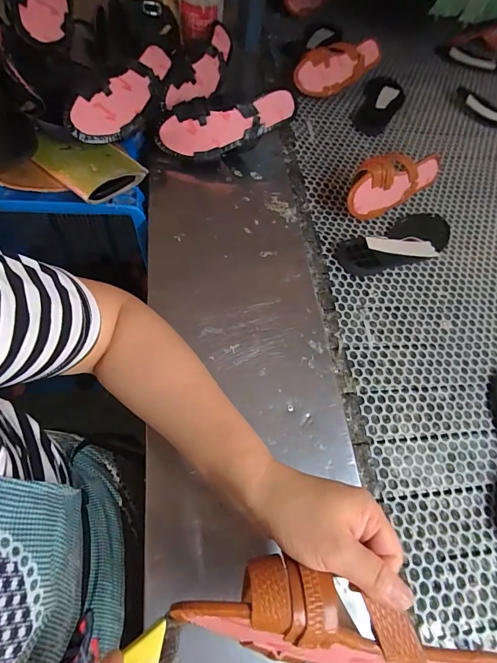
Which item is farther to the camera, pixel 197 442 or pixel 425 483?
pixel 425 483

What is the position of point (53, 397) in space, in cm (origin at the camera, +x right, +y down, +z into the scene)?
(-58.5, 19.7, 108.5)

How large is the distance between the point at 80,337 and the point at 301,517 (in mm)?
207

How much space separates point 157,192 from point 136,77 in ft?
0.554

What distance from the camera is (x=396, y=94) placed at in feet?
2.931

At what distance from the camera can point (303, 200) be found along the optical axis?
652 millimetres

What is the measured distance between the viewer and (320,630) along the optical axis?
22.1 centimetres

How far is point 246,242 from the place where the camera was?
1.830 ft

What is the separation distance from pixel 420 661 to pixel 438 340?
1.371ft

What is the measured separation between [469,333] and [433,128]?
1.869ft

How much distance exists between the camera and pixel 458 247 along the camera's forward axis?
66.4 cm

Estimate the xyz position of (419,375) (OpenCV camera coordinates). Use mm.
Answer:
(244, 62, 516)

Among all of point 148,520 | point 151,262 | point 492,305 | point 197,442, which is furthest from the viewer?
point 492,305

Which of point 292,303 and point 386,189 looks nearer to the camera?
point 292,303

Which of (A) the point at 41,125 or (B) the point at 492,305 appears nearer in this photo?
(A) the point at 41,125

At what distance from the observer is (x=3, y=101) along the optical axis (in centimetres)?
54.7

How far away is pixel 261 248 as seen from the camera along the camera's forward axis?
55.7 cm

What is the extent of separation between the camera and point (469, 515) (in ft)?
1.435

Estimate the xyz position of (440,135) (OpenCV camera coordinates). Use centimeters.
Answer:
(45.3, -46.3, 85.5)

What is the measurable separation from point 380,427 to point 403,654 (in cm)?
26.3

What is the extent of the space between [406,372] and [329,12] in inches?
36.72

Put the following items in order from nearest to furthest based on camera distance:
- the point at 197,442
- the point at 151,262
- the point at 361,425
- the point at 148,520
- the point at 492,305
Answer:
the point at 197,442 → the point at 148,520 → the point at 361,425 → the point at 151,262 → the point at 492,305

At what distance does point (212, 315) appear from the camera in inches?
19.28
